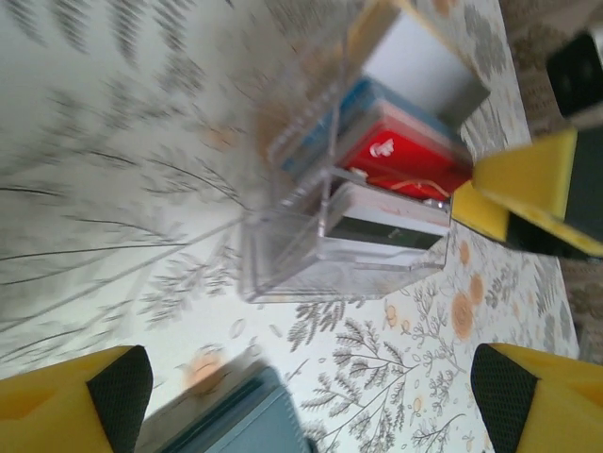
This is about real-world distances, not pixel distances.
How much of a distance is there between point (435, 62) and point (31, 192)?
162mm

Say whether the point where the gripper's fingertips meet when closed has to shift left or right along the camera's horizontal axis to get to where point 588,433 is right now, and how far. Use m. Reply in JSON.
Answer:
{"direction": "right", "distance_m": 0.043}

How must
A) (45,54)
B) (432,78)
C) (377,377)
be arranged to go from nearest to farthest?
(45,54)
(432,78)
(377,377)

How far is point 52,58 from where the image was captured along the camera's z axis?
4.90 inches

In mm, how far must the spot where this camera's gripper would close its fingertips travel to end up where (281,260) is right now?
65

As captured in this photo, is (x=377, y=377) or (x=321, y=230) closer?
(x=321, y=230)

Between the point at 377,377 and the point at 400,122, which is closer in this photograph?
the point at 400,122

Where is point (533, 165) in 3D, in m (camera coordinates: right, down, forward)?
(0.094, -0.025, 0.150)

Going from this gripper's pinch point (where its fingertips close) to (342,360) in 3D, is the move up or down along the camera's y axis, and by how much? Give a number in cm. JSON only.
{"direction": "down", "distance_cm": 4.1}

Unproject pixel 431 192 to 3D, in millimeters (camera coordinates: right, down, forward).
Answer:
(65, -18, 187)

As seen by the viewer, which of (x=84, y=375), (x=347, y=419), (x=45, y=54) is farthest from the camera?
(x=347, y=419)

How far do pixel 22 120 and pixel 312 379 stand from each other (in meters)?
0.164

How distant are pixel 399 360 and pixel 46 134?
227 mm

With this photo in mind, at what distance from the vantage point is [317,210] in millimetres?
154

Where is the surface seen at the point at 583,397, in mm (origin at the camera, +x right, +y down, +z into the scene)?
(49, 30, 64)

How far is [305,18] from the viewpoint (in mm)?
218

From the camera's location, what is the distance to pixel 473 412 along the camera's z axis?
0.308m

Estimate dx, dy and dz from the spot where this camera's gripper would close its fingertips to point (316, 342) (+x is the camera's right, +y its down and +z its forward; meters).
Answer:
(0.004, 0.026, 0.100)

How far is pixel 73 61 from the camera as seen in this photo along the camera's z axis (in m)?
0.129

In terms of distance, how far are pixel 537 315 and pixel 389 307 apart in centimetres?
32.4

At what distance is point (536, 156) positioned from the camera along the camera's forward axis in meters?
0.149

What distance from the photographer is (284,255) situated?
155 mm

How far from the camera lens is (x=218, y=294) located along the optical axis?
15.8cm

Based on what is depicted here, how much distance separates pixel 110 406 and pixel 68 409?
0.046 ft

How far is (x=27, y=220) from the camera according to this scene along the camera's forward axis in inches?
4.51

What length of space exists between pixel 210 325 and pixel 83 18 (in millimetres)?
126

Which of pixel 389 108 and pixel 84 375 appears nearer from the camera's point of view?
pixel 84 375
